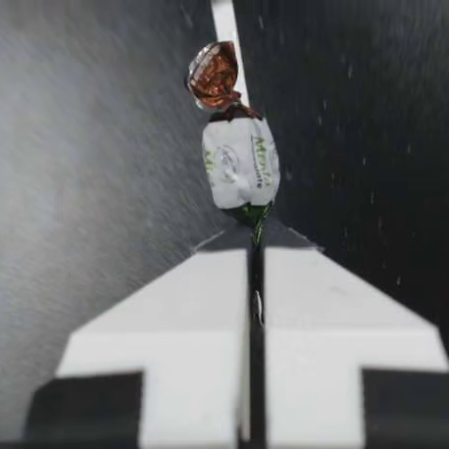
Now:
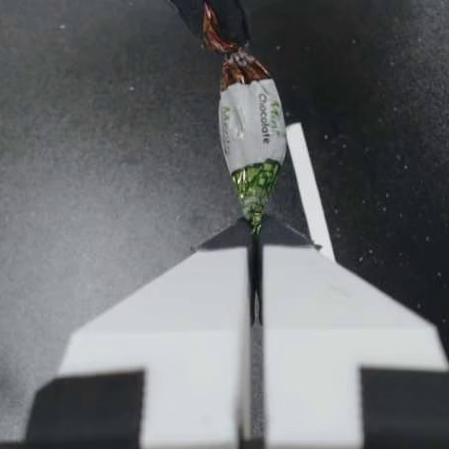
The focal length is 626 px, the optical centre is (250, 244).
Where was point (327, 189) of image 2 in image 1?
[259, 94]
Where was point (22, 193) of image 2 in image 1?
out of view
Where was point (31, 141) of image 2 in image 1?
out of view
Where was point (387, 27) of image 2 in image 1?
out of view
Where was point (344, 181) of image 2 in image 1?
[280, 87]
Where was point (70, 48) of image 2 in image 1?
out of view
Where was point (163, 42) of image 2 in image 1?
out of view
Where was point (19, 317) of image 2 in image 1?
out of view
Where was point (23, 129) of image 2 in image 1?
out of view
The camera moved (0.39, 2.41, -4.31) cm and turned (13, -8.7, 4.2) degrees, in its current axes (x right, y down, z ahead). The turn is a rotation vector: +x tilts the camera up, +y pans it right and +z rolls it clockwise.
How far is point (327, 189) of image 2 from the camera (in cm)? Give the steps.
Match in image 1: (259, 94)
Lens distortion: small
Without the rotation = (259, 94) rotated by (-13, 8.7, -4.2) degrees = (348, 234)
Disparity in y = 234 - 189 = 45 px
Pixels from centre = 234 - 244 = -10 px
Depth = (focal length × move down - pixels from centre × move ahead) / disparity = (626 × 2.41 - (-10) × (-4.31)) / 45 = (1508.66 - 43.1) / 45 = 1465.56 / 45 = 32.6 cm
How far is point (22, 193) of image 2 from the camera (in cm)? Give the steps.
Match in image 1: out of view, so can't triangulate
Depth ≈ 37.4 cm
